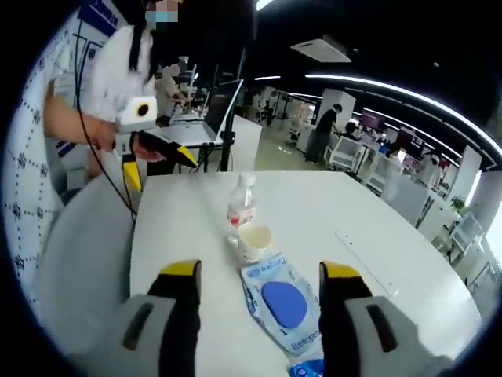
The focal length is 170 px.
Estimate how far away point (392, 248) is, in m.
0.441
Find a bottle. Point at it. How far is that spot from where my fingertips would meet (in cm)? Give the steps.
Where the fingertips would meet: at (272, 258), depth ≈ 12.8 cm
Bottle: at (241, 211), depth ≈ 32.8 cm
Forward = object depth - fingertip depth = 32.8 - 12.8 = 20.0 cm
Right of the fingertips ≈ -4.6 cm
Down from the fingertips ≈ -1.4 cm
Distance = √(forward² + right² + down²) = √(20.0² + (-4.6)² + (-1.4)²) = 20.6 cm
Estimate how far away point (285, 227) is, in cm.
47.3
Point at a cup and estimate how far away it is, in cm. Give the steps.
Location: (255, 236)
Opposite edges: (238, 242), (271, 242)
Size in pixels = 271 - 238 = 33 px
Physical size ≈ 6.2 cm
Depth = focal length × physical size / size in pixels = 170 × 6.2 / 33 = 31.9 cm
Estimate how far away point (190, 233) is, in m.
0.379
